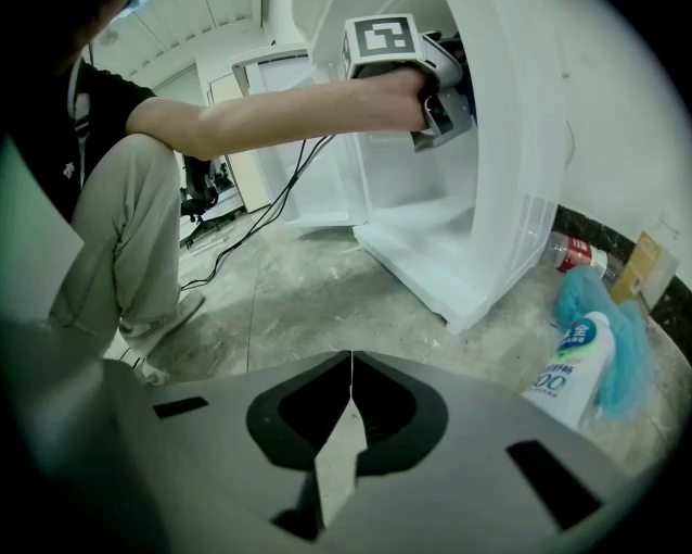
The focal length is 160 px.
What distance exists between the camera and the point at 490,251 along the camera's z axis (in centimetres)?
12.3

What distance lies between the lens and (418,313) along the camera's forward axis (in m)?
0.214

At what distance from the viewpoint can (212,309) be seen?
0.345 metres

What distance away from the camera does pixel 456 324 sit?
155 mm

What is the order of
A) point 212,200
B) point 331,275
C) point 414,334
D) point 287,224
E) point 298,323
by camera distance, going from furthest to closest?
point 212,200 > point 287,224 > point 331,275 > point 298,323 > point 414,334

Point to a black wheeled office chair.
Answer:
(200, 178)

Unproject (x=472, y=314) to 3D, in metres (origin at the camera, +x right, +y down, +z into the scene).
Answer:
(0.134, 0.040, 0.147)

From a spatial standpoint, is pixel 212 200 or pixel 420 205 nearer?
pixel 420 205

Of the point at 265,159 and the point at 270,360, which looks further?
the point at 265,159

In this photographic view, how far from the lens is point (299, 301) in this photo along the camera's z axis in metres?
0.293

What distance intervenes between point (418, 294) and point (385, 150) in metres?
0.273

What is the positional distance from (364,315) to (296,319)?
0.369ft

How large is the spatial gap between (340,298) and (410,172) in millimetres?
293

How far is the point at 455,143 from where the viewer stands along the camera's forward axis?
22.8 cm

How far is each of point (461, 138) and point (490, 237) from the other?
9.96 inches

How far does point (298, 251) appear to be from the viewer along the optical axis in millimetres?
459

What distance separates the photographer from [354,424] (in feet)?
0.428

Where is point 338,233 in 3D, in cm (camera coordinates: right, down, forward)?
(-2.2, -13.5, 49.3)
